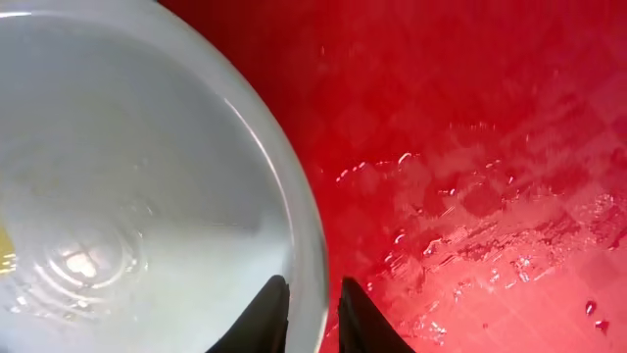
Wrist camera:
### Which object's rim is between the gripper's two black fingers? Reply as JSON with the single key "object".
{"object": "white plate"}

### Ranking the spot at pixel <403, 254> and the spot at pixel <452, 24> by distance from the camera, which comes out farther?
spot at pixel <403, 254>

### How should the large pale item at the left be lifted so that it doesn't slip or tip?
Grip its rim firmly and keep it level

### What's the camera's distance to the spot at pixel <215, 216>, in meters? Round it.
0.11

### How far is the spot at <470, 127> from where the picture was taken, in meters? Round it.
0.10

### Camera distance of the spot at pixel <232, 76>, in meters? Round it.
0.10

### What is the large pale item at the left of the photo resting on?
A shiny red surface

